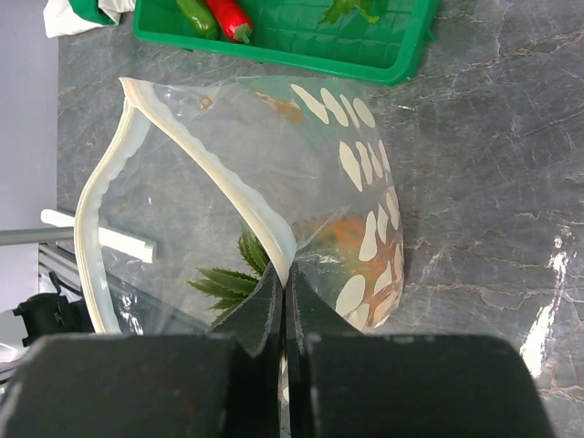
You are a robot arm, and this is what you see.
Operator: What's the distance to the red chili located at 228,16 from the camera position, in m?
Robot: 0.391m
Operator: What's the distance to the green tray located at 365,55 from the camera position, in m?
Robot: 0.346m
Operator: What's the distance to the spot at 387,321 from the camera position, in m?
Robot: 0.356m
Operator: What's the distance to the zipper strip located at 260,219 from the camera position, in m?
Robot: 0.125m
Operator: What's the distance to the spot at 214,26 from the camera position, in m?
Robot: 0.429m
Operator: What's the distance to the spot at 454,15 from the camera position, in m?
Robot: 0.302m
